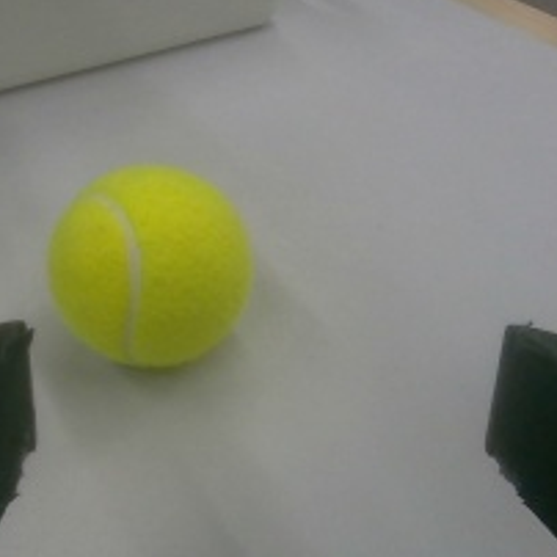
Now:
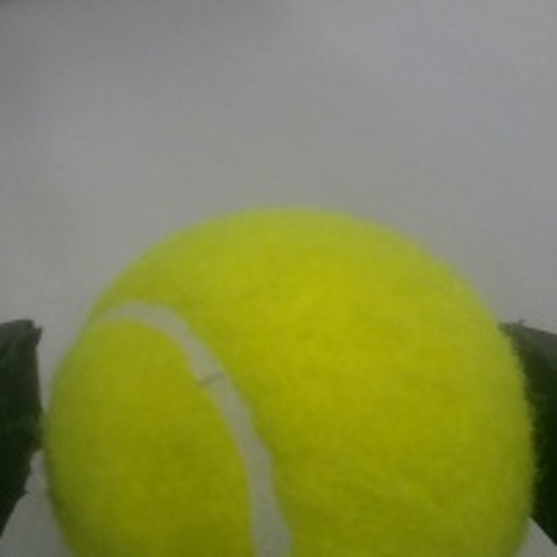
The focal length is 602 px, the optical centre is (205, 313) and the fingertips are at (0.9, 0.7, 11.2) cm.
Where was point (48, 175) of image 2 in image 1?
[31, 193]
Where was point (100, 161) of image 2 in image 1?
[62, 184]
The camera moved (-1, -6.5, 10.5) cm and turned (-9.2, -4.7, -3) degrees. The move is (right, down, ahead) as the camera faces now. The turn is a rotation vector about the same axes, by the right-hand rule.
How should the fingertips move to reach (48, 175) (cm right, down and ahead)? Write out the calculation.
Same point in image 1: (31, 193)
Lens distortion: small
Without the rotation = (31, 193) rotated by (9.2, 4.7, 3) degrees = (86, 84)
Parallax in y = 84 - 175 = -91 px
Pixels from centre = 84 - 313 = -229 px
Depth = (focal length * move down - pixels from centre * move ahead) / parallax = (602 * (-6.5) - (-229) * 10.5) / (-91) = (-3913 - (-2404.5)) / (-91) = -1508.5 / (-91) = 16.6 cm
Right of the camera = (x - centre x) * depth / focal length = (48 - 205) * 16.6 / 602 = -4.3 cm
Down from the camera = (y - centre y) * depth / focal length = (175 - 313) * 16.6 / 602 = -3.8 cm
Offset = (right, down, depth) - fingertips = (-4.3, -3.8, 16.6) - (0.9, 0.7, 11.2) = (-5.2, -4.5, 5.4) cm
Between the fingers? no
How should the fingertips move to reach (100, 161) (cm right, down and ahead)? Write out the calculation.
Same point in image 1: (62, 184)
Lens distortion: small
Without the rotation = (62, 184) rotated by (9.2, 4.7, 3) degrees = (117, 75)
Parallax in y = 75 - 161 = -86 px
Pixels from centre = 75 - 313 = -238 px
Depth = (focal length * move down - pixels from centre * move ahead) / parallax = (602 * (-6.5) - (-238) * 10.5) / (-86) = (-3913 - (-2499)) / (-86) = -1414 / (-86) = 16.4 cm
Right of the camera = (x - centre x) * depth / focal length = (100 - 205) * 16.4 / 602 = -2.9 cm
Down from the camera = (y - centre y) * depth / focal length = (161 - 313) * 16.4 / 602 = -4.1 cm
Offset = (right, down, depth) - fingertips = (-2.9, -4.1, 16.4) - (0.9, 0.7, 11.2) = (-3.8, -4.8, 5.2) cm
Between the fingers? no
